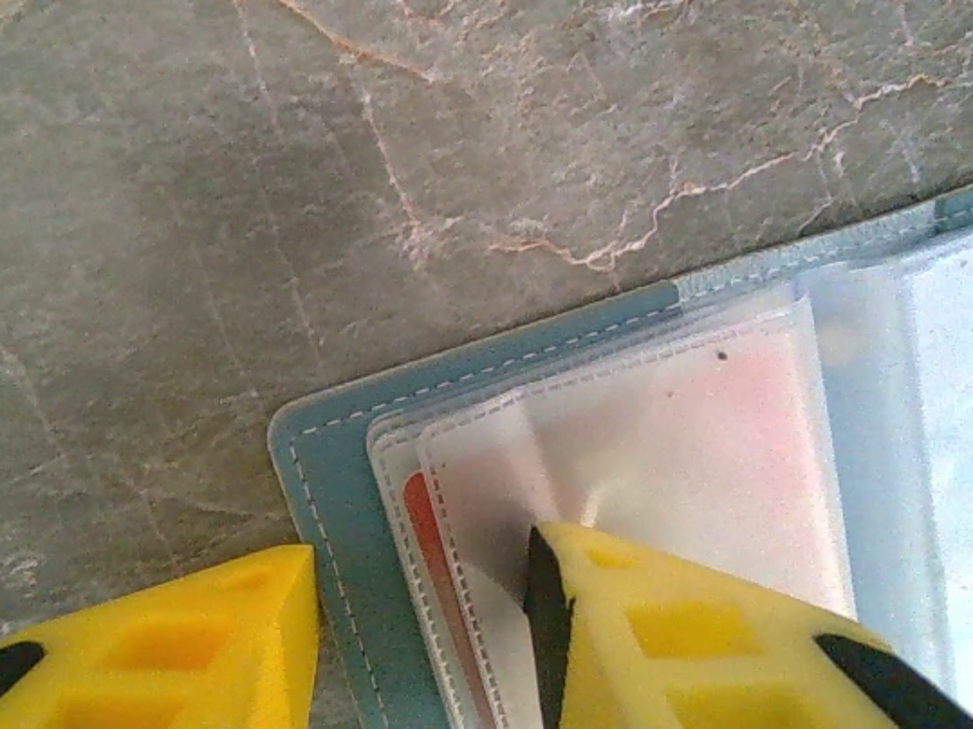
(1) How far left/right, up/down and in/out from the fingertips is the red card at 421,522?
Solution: 0 millimeters left, 5 millimeters up and 2 millimeters forward, gripper frame.
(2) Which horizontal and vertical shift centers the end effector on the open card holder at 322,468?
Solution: About 13 millimeters left and 12 millimeters up.
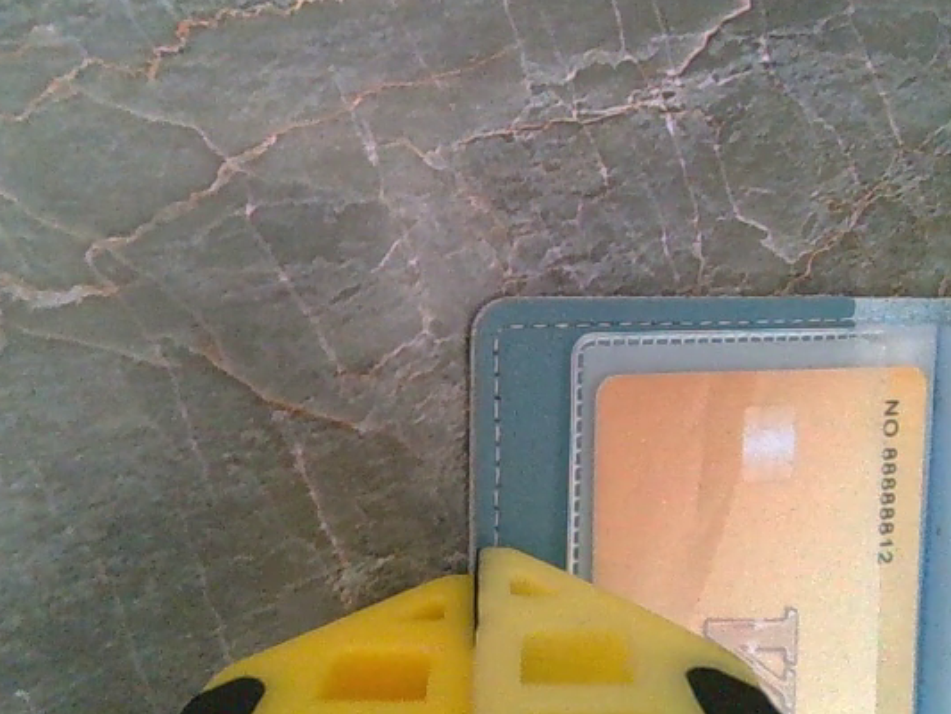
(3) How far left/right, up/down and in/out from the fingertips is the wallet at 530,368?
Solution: 7 millimeters right, 26 millimeters up and 14 millimeters forward, gripper frame.
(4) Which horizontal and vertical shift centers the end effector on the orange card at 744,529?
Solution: About 39 millimeters right and 2 millimeters up.
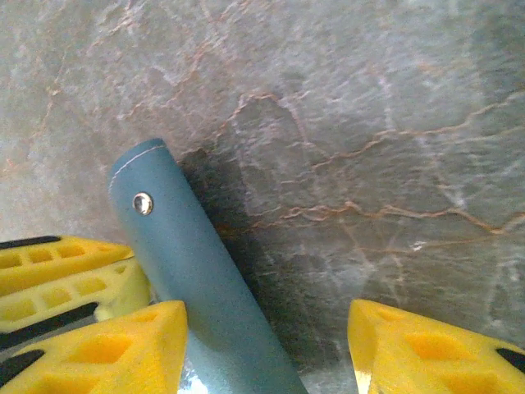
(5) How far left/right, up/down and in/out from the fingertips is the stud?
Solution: 36 millimeters left, 30 millimeters up and 13 millimeters forward, gripper frame.
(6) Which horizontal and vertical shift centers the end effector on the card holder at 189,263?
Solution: About 22 millimeters left and 15 millimeters up.
